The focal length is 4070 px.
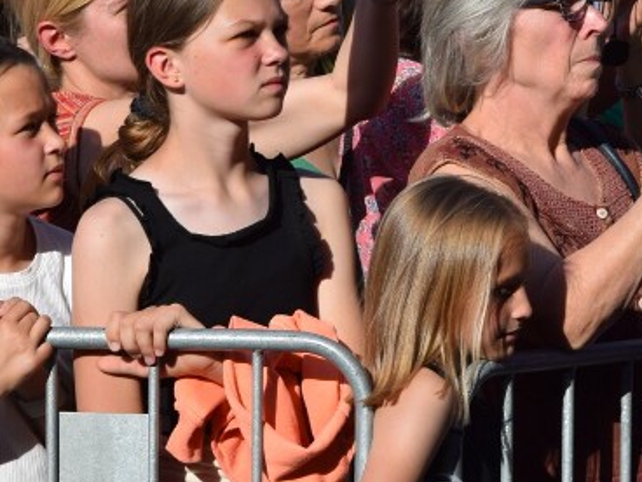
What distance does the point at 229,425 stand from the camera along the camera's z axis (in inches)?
280

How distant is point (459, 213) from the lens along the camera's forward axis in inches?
266

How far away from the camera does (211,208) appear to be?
740 cm

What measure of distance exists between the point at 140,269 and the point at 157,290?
55 millimetres

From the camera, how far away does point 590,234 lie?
24.5ft

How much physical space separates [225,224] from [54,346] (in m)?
0.46

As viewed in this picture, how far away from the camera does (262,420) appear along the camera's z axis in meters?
6.92

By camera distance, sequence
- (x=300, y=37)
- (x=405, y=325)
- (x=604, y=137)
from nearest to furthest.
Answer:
1. (x=405, y=325)
2. (x=604, y=137)
3. (x=300, y=37)

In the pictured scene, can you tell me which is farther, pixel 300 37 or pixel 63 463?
pixel 300 37

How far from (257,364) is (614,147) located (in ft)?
4.85

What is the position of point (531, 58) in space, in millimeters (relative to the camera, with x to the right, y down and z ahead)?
(394, -342, 7612)

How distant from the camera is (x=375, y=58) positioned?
8.37 metres

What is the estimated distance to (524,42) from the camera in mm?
7627

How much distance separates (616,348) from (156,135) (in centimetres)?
105

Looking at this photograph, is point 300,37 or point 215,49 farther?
point 300,37

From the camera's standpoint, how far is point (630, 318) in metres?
7.56

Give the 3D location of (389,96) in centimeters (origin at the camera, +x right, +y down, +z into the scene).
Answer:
(15, -32, 895)

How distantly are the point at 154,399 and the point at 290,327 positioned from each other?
26 cm

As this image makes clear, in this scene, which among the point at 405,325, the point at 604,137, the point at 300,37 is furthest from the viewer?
the point at 300,37

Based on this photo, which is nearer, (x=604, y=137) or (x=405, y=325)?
(x=405, y=325)

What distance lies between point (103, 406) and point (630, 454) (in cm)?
96

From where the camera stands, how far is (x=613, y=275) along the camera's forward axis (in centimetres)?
686

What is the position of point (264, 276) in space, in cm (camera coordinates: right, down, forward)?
(-10, 6, 734)
